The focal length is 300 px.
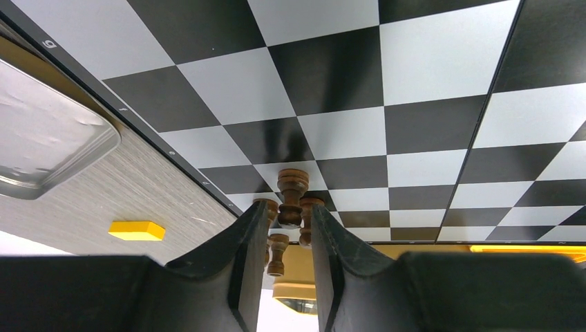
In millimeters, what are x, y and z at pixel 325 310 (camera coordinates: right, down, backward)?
(9, 39, -80)

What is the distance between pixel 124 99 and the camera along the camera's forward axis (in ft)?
0.37

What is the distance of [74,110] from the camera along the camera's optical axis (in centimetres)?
14.6

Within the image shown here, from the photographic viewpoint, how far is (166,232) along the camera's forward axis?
332 mm

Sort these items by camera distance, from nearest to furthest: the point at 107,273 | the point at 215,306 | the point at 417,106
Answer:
the point at 107,273, the point at 215,306, the point at 417,106

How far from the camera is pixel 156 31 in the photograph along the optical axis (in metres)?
0.09

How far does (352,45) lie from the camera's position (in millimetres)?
84

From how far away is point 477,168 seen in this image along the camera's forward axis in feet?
0.43

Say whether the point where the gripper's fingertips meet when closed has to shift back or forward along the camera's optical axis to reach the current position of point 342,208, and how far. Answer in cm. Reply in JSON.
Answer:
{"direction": "forward", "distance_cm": 3.7}

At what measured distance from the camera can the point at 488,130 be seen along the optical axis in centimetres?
10.9

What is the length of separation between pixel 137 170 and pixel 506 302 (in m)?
0.22

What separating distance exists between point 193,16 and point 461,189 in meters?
0.14

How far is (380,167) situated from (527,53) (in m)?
0.07

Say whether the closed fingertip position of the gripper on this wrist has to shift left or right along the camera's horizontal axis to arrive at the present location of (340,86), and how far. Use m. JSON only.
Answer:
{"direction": "right", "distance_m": 0.019}

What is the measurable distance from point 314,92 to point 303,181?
0.195 feet

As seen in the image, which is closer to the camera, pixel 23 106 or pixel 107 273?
pixel 107 273

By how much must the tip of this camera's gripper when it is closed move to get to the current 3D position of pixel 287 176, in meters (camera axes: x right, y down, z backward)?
(0.000, -0.013, -0.002)

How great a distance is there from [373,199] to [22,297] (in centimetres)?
15.7

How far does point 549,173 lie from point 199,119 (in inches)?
5.99

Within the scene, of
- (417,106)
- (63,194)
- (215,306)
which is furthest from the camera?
(63,194)

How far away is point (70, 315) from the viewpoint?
0.03 metres

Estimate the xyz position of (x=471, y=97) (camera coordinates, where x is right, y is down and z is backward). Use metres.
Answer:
(0.058, -0.022, -0.096)

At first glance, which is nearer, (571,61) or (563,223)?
(571,61)

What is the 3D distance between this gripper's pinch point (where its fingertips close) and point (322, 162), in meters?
0.03

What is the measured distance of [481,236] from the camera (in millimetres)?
208

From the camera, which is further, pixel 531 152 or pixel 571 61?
pixel 531 152

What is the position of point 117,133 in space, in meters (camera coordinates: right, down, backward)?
(-0.084, -0.016, -0.143)
